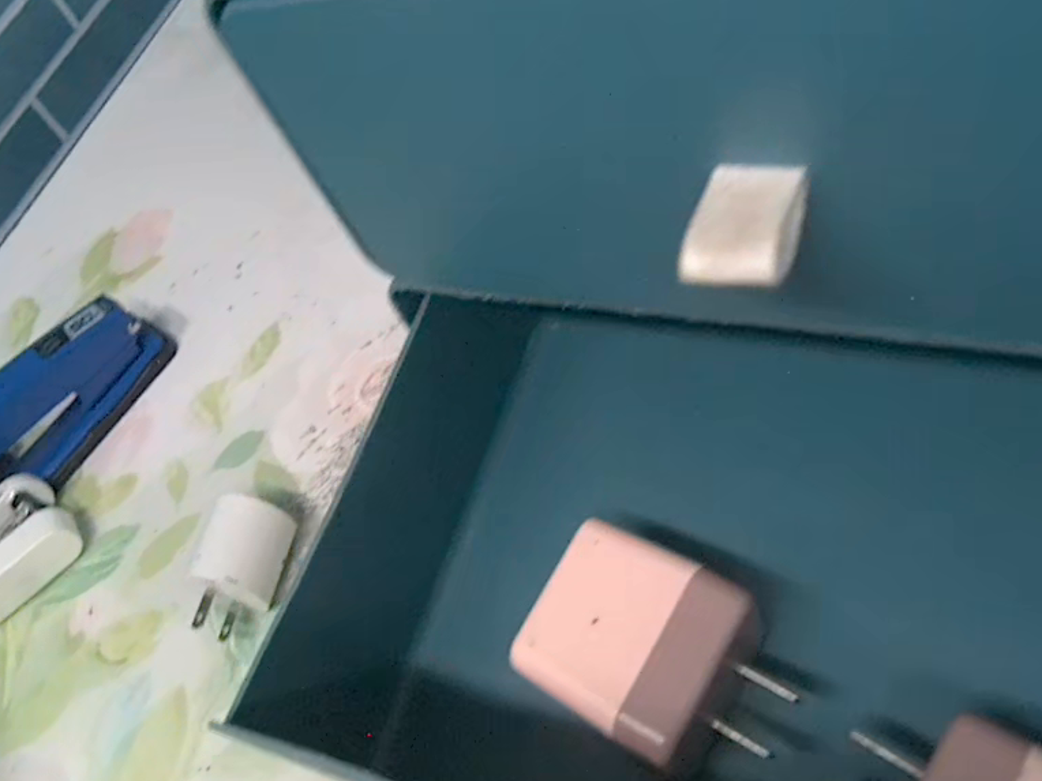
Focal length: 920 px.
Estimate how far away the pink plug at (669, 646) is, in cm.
19.3
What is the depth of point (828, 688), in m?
0.214
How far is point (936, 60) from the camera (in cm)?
12.0
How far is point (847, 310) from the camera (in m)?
0.164
